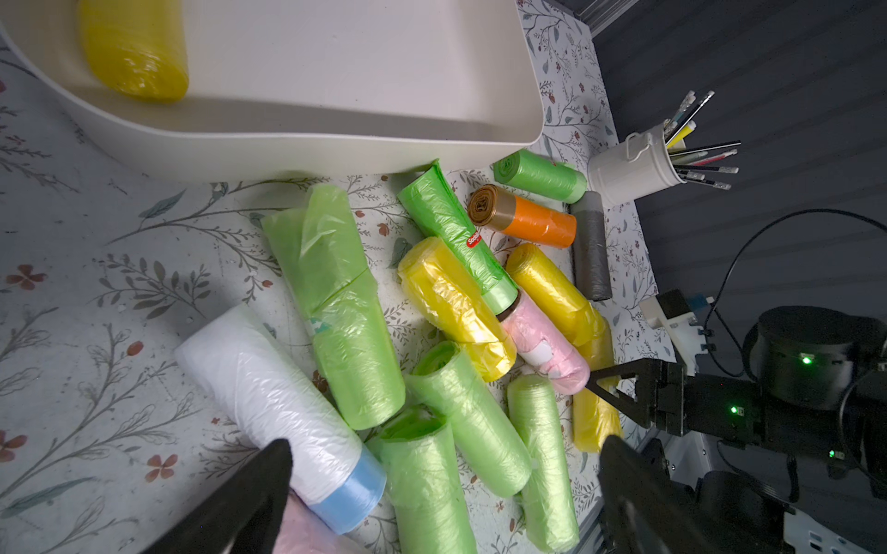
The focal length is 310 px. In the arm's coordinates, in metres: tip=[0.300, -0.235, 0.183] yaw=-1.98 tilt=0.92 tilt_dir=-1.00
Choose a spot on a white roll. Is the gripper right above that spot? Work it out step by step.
White roll: pixel (232, 356)
Spot straight below the gripper: (323, 407)
Offset right in the picture: about -0.053 m
Offset up in the picture: about 0.028 m
Picture right, in the arm's axes = (cos(yaw), sin(yaw)) = (cos(-1.98), sin(-1.98)) = (-0.398, -0.917)
Picture up, in the arm's axes = (-sin(yaw), cos(yaw)) = (0.917, -0.398)
Move = offset right * picture right + offset up * picture up = -0.053 * (-0.398, -0.917) + 0.028 * (0.917, -0.398) = (0.047, 0.037) m
New position = tip + move = (0.300, -0.235) + (0.047, 0.037) = (0.347, -0.198) m
Distance to move = sqrt(0.047^2 + 0.037^2) = 0.060 m
Lined up (within 0.02 m)? 0.060 >= 0.02, so no
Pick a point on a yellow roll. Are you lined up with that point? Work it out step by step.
Yellow roll: pixel (441, 289)
Spot straight below the gripper: (323, 407)
Offset right in the picture: about 0.083 m
Offset up in the picture: about 0.080 m
Picture right, in the arm's axes = (cos(yaw), sin(yaw)) = (cos(-1.98), sin(-1.98)) = (-0.398, -0.917)
Picture up, in the arm's axes = (-sin(yaw), cos(yaw)) = (0.917, -0.398)
Move = offset right * picture right + offset up * picture up = 0.083 * (-0.398, -0.917) + 0.080 * (0.917, -0.398) = (0.040, -0.108) m
New position = tip + move = (0.300, -0.235) + (0.040, -0.108) = (0.340, -0.343) m
Distance to move = sqrt(0.040^2 + (-0.108)^2) = 0.115 m
Lined up (within 0.02 m)? 0.115 >= 0.02, so no
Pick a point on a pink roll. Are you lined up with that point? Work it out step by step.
Pink roll: pixel (546, 351)
Spot straight below the gripper: (323, 407)
Offset right in the picture: about 0.219 m
Offset up in the picture: about 0.036 m
Picture right, in the arm's axes = (cos(yaw), sin(yaw)) = (cos(-1.98), sin(-1.98)) = (-0.398, -0.917)
Picture up, in the arm's axes = (-sin(yaw), cos(yaw)) = (0.917, -0.398)
Move = offset right * picture right + offset up * picture up = 0.219 * (-0.398, -0.917) + 0.036 * (0.917, -0.398) = (-0.054, -0.215) m
New position = tip + move = (0.300, -0.235) + (-0.054, -0.215) = (0.246, -0.450) m
Distance to move = sqrt((-0.054)^2 + (-0.215)^2) = 0.222 m
Lined up (within 0.02 m)? 0.222 >= 0.02, so no
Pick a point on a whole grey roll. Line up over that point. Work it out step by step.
Whole grey roll: pixel (589, 245)
Spot straight below the gripper: (323, 407)
Offset right in the picture: about 0.340 m
Offset up in the picture: about 0.171 m
Picture right, in the arm's axes = (cos(yaw), sin(yaw)) = (cos(-1.98), sin(-1.98)) = (-0.398, -0.917)
Picture up, in the arm's axes = (-sin(yaw), cos(yaw)) = (0.917, -0.398)
Move = offset right * picture right + offset up * picture up = 0.340 * (-0.398, -0.917) + 0.171 * (0.917, -0.398) = (0.021, -0.380) m
New position = tip + move = (0.300, -0.235) + (0.021, -0.380) = (0.321, -0.615) m
Distance to move = sqrt(0.021^2 + (-0.380)^2) = 0.381 m
Lined up to begin with (within 0.02 m)? 0.381 >= 0.02, so no
